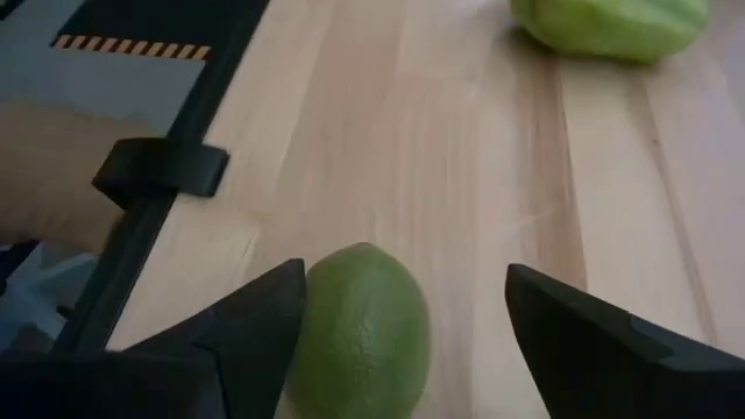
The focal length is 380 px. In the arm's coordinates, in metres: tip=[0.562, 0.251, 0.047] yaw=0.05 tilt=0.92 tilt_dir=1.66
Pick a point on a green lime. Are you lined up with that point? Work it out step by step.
Green lime: pixel (362, 332)
Spot straight below the gripper: (410, 279)
Gap right in the image: about -0.013 m
Gap up in the image: about -0.016 m
Image right, in the arm's axes = (cos(yaw), sin(yaw)) = (cos(0.05), sin(0.05)) = (0.999, 0.050)
Image up, in the arm's axes = (-sin(yaw), cos(yaw)) = (-0.050, 0.999)
Move = gap right * image right + gap up * image up = -0.013 * (0.999, 0.050) + (-0.016) * (-0.050, 0.999) = (-0.012, -0.017) m
Goal = tip + move = (0.562, 0.251) + (-0.012, -0.017) = (0.550, 0.234) m
Length of the move = sqrt((-0.012)^2 + (-0.017)^2) = 0.021 m
Lined up (within 0.02 m)? 0.021 >= 0.02, so no
